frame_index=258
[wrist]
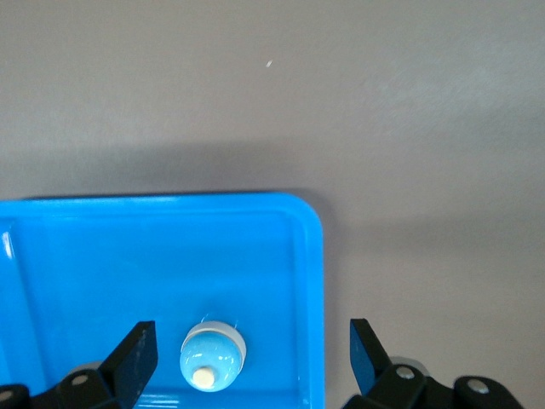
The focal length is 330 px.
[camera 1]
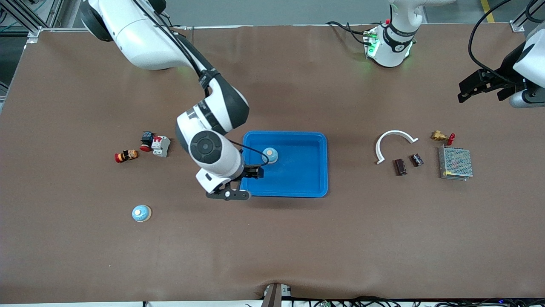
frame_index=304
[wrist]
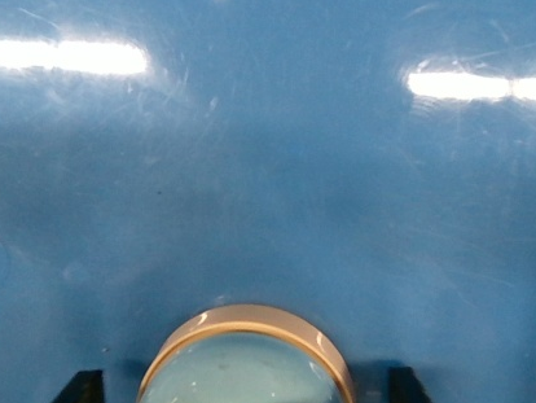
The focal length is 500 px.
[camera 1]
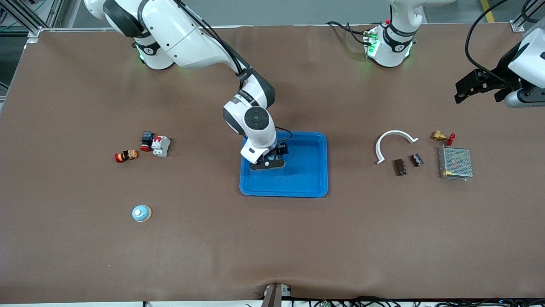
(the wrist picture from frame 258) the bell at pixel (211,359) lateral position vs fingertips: Left by 4.5 cm
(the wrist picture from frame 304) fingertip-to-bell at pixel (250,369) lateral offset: Right by 0.3 cm
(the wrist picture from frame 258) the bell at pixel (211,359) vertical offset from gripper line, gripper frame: Down by 9.4 cm
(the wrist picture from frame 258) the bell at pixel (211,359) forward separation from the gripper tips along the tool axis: 12.4 cm
